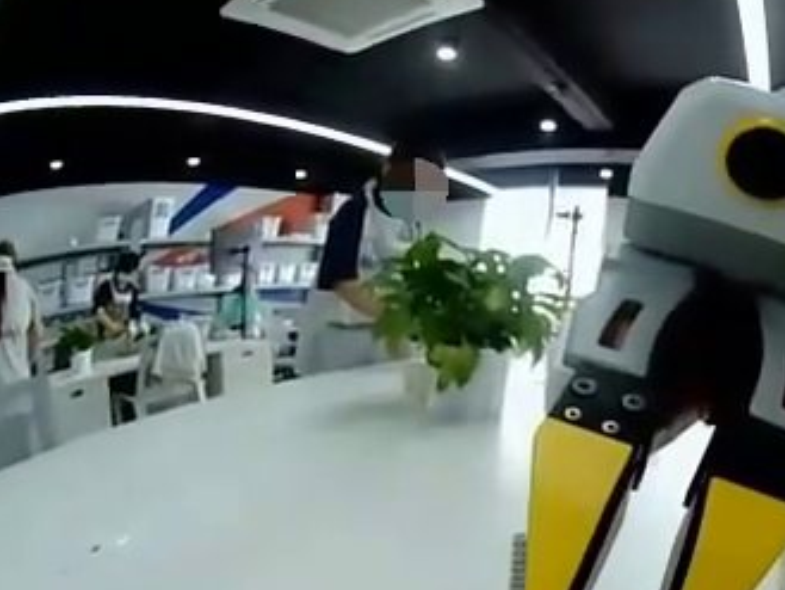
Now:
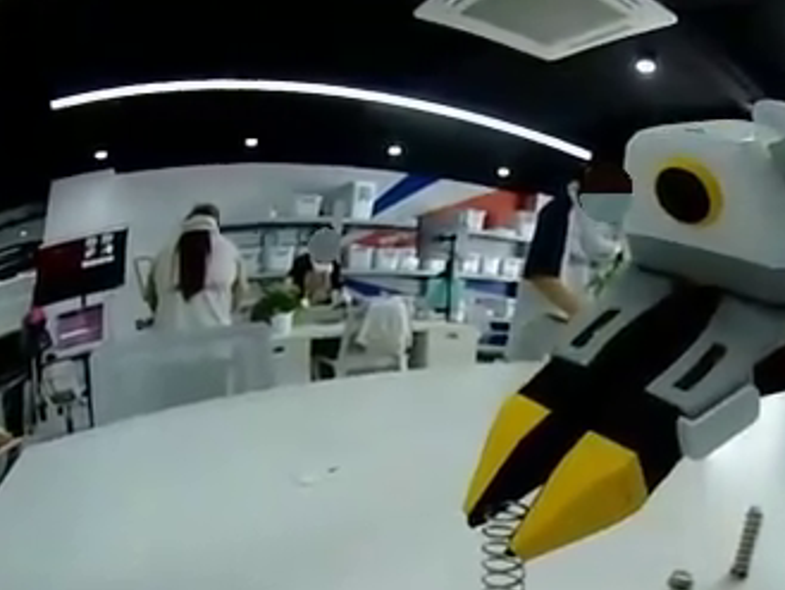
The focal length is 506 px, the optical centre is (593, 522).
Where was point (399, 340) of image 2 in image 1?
[194, 365]
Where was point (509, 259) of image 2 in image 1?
[305, 264]
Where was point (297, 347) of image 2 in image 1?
[95, 388]
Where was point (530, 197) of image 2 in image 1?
[326, 198]
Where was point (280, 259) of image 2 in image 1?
[80, 290]
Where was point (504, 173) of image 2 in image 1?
[301, 175]
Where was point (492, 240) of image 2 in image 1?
[288, 246]
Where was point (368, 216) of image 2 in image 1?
[165, 234]
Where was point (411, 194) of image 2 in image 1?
[208, 206]
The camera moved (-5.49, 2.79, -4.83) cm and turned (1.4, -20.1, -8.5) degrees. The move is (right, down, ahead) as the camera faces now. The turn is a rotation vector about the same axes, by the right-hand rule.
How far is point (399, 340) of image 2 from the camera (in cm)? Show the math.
Match in image 1: (194, 365)
Lens distortion: too large to triangulate
Estimated depth ≈ 257.3 cm
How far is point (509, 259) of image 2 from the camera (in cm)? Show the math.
Match in image 1: (305, 264)
Lens distortion: too large to triangulate
Estimated depth ≈ 478.5 cm
